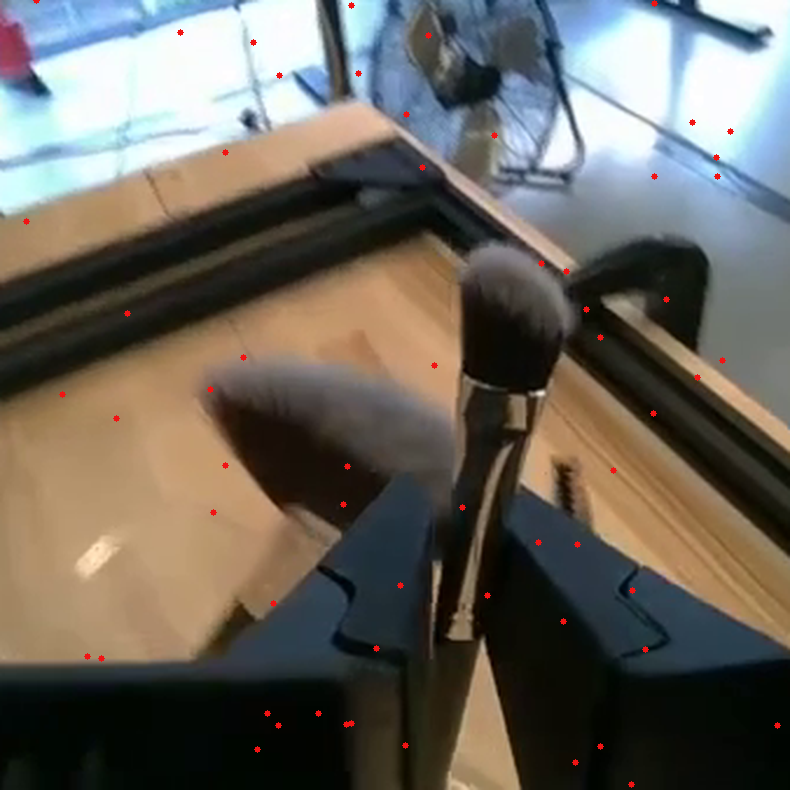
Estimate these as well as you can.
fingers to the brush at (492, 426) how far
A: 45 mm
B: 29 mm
B
